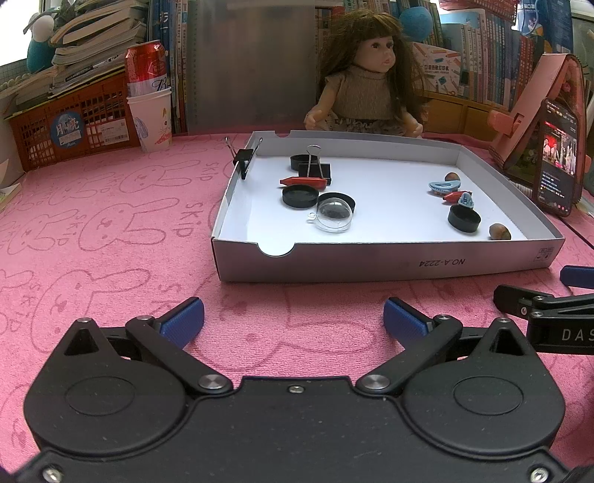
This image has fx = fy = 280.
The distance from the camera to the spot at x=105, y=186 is 297 mm.
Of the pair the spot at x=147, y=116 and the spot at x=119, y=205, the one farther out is the spot at x=147, y=116.
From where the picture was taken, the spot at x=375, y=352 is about 137 mm away.
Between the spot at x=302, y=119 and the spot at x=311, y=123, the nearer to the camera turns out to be the spot at x=311, y=123.
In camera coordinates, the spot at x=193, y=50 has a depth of 381 mm.
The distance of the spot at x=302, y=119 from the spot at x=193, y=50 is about 238 mm.
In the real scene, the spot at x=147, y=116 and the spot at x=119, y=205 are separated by 187 mm, point to point.
